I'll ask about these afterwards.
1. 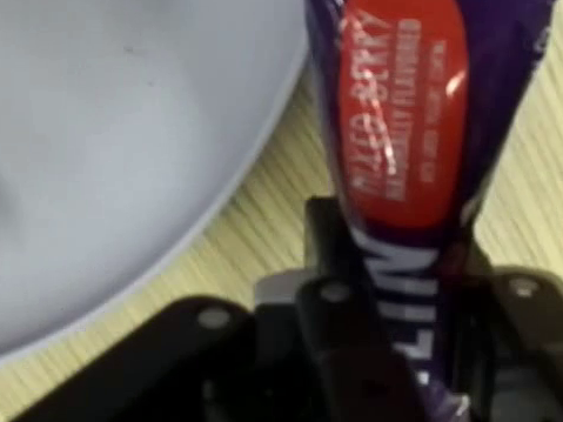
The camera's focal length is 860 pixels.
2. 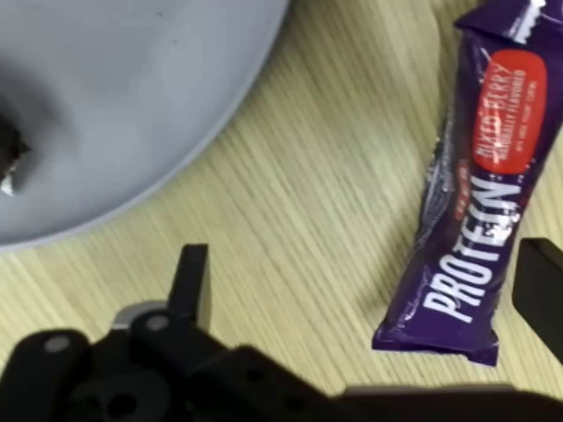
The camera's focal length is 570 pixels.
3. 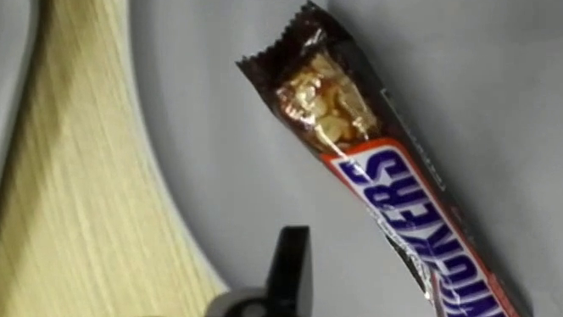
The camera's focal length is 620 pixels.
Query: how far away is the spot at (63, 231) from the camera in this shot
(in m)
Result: Depth: 0.255 m.
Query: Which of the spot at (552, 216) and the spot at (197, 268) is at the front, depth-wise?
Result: the spot at (552, 216)
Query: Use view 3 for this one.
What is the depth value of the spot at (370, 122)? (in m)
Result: Looks like 0.177 m.
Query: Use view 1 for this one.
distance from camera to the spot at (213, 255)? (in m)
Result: The camera is 0.235 m from the spot at (213, 255).
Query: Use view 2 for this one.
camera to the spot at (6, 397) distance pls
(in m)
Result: 0.090 m, roughly.
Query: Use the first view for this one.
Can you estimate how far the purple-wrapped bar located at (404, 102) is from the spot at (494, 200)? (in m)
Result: Close to 0.109 m.
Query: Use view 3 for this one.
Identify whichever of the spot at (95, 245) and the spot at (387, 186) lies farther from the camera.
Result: The spot at (95, 245) is more distant.
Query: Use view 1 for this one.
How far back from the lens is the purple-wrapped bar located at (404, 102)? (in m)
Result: The purple-wrapped bar located at (404, 102) sits about 0.134 m away.
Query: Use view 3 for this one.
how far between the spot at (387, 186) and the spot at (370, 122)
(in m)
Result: 0.019 m or so.
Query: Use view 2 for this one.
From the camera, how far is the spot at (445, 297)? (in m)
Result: Around 0.206 m.
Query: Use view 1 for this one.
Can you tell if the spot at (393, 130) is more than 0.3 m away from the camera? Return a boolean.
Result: false
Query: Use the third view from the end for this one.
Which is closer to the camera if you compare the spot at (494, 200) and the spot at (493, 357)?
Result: The spot at (493, 357) is closest.
